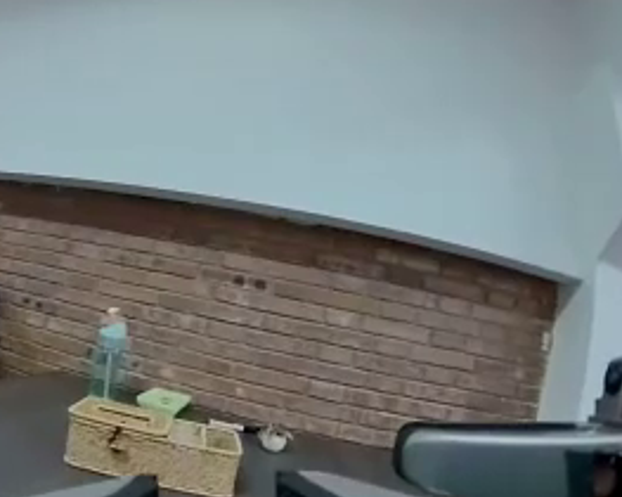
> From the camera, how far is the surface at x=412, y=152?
Roughly 117.9 cm.
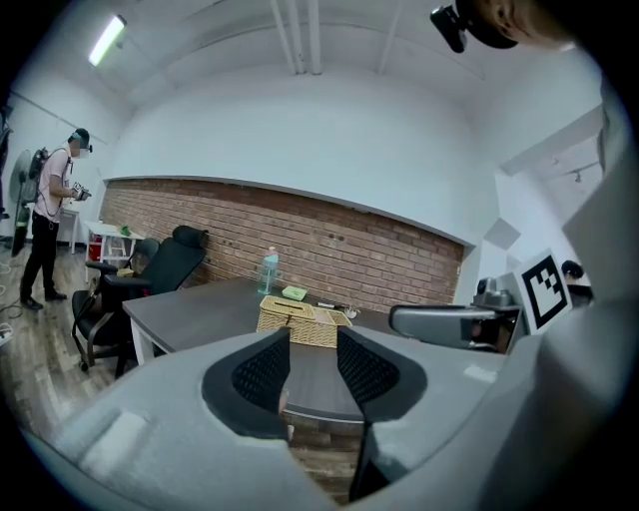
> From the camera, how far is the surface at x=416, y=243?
Roughly 102.7 cm.
